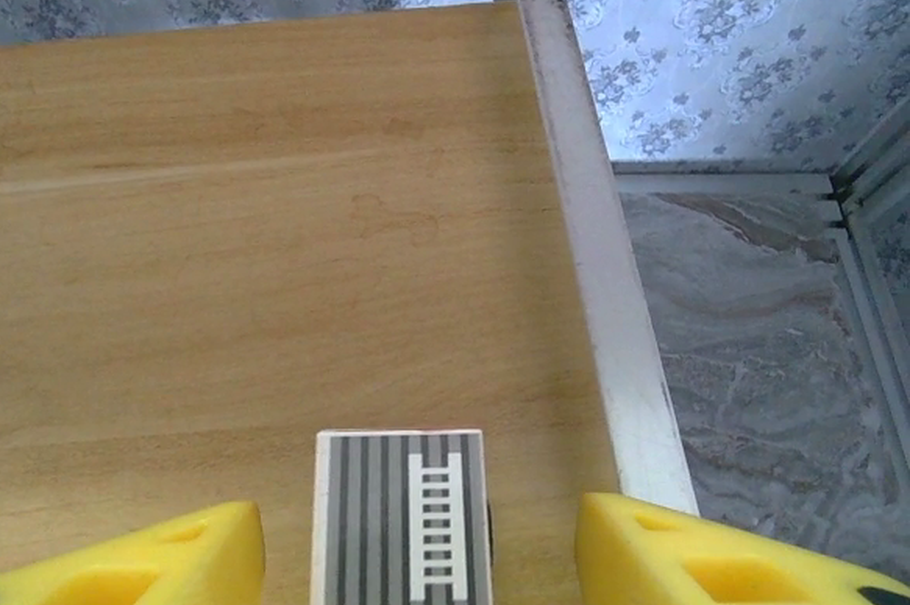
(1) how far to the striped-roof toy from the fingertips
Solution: roughly 0.007 meters
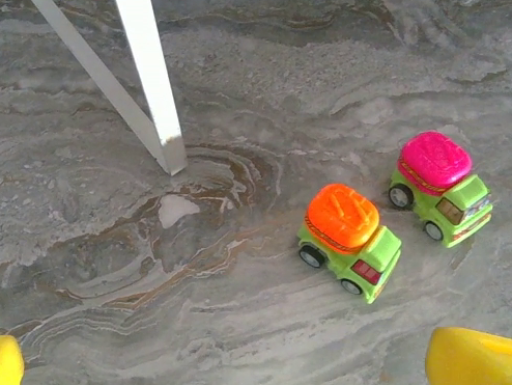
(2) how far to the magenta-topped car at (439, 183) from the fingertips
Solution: roughly 0.147 meters
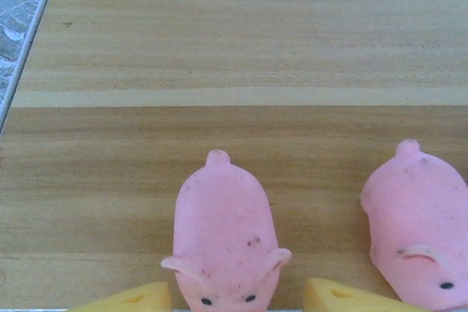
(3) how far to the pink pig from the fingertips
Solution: roughly 0.023 meters
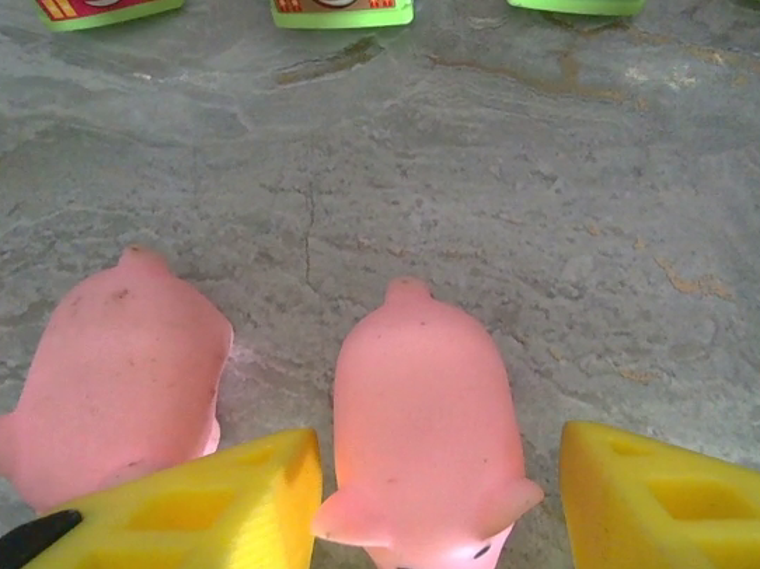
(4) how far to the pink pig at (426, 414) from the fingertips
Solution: roughly 0.016 meters
